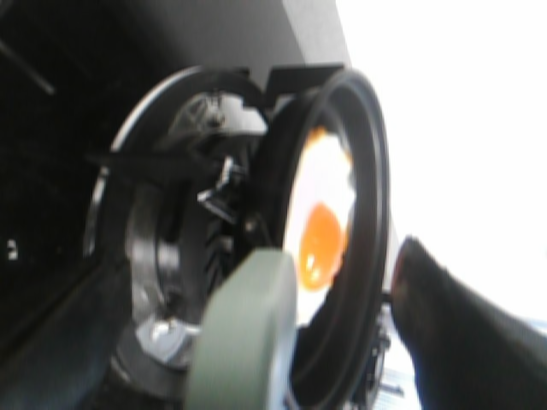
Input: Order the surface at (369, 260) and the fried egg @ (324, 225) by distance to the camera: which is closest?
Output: the fried egg @ (324, 225)
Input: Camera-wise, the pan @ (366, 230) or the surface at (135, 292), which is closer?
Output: the surface at (135, 292)
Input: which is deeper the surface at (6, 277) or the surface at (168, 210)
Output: the surface at (168, 210)
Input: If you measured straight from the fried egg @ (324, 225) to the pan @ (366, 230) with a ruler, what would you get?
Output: ~70 mm
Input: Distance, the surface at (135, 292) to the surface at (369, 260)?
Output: ~153 mm
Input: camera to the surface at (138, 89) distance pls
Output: ~198 mm
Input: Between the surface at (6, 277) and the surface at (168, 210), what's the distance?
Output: ~66 mm
